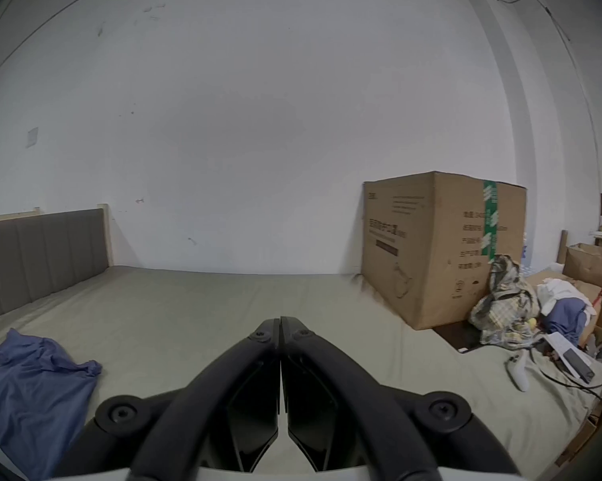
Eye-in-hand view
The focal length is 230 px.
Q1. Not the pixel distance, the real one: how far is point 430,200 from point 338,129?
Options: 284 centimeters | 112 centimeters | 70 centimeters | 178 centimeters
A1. 70 centimeters

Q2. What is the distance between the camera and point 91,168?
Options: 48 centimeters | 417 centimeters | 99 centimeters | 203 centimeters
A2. 99 centimeters

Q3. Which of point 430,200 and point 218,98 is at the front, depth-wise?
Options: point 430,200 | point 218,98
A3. point 430,200

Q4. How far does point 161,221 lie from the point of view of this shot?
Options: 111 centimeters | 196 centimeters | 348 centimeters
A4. 111 centimeters

